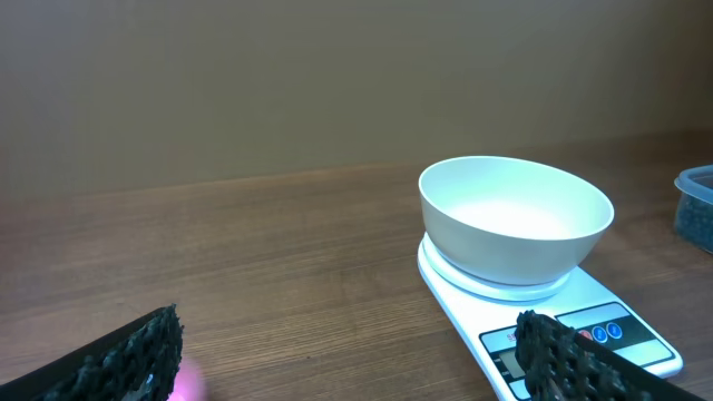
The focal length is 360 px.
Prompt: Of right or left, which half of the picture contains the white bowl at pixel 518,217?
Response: right

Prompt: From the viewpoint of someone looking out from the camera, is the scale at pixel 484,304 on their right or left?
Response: right

